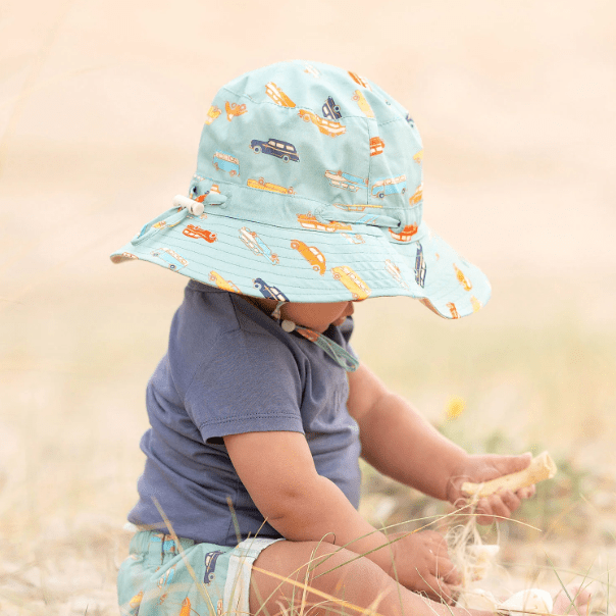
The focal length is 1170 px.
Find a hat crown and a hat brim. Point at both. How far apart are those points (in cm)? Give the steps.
Hat crown: at (310, 150), depth ≈ 94.1 cm
Hat brim: at (313, 261), depth ≈ 92.5 cm
Gap in the image plane ≈ 9.0 cm
Depth gap = 94.1 − 92.5 = 1.6 cm
Straight-line distance = √(gap in the image plane² + depth gap²) = √(9.0² + 1.6²) = 9.1 cm
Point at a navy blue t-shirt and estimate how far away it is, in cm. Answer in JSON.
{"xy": [235, 401], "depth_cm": 94.4}
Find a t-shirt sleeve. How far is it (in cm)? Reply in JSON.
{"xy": [245, 388], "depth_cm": 94.8}
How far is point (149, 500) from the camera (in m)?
1.027
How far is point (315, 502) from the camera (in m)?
0.952
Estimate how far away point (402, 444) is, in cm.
117.0
